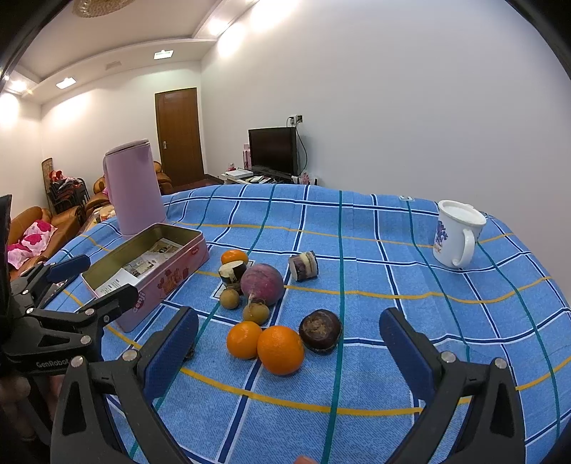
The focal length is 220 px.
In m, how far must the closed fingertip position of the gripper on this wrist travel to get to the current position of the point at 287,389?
0.100

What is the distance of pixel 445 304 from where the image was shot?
0.226m

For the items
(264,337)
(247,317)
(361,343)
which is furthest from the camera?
(247,317)

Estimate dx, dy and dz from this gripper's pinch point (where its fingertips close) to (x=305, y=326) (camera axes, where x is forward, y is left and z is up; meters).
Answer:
(0.079, -0.016, -0.044)

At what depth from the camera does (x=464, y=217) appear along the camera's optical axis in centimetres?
27.2

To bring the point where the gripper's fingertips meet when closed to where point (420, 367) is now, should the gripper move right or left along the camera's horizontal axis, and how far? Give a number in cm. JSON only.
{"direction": "right", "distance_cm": 4.8}

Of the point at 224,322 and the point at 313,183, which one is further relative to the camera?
the point at 313,183

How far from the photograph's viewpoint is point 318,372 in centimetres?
18.1

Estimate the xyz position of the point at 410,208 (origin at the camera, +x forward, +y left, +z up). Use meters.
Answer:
(0.411, -0.261, 0.080)

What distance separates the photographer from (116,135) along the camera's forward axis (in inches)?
109.08

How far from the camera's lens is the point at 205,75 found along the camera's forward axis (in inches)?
119.14

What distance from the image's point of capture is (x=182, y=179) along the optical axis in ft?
13.229

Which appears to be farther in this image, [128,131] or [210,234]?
[128,131]

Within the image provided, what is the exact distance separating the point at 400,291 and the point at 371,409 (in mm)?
172

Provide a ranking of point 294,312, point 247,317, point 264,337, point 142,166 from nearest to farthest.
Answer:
point 264,337
point 247,317
point 294,312
point 142,166

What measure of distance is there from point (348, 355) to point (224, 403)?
0.128 meters

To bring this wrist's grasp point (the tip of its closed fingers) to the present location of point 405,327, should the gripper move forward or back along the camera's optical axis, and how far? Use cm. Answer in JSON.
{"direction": "back", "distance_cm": 4.8}

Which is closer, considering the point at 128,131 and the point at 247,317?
the point at 247,317

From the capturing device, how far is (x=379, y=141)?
4.116 ft

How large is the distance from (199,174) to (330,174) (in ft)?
11.440

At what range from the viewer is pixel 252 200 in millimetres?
492

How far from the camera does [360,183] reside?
4.954ft

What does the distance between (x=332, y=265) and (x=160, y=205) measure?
437 millimetres

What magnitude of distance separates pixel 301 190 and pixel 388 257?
0.801 feet

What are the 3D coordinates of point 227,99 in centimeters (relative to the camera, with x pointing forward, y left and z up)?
(263.7, 90.1, 216.5)

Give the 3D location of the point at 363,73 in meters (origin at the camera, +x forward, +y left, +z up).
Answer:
(1.103, -0.518, 1.190)

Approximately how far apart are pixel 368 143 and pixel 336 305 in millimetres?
1415
